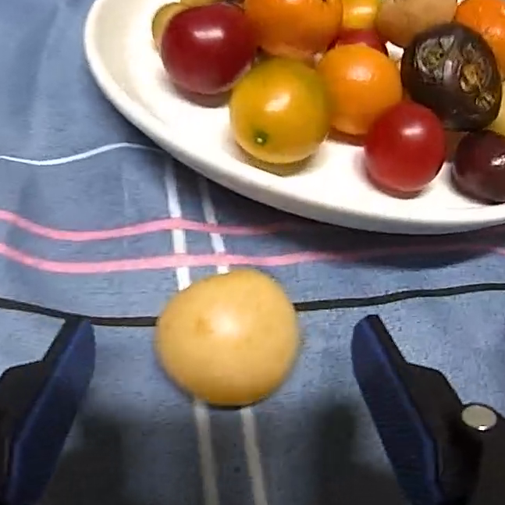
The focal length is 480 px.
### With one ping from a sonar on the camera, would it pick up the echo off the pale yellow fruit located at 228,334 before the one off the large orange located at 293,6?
yes

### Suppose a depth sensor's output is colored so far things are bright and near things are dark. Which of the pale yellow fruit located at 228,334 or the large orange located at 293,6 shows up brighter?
the large orange

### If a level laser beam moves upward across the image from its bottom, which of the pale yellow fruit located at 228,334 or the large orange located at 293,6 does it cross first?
the pale yellow fruit

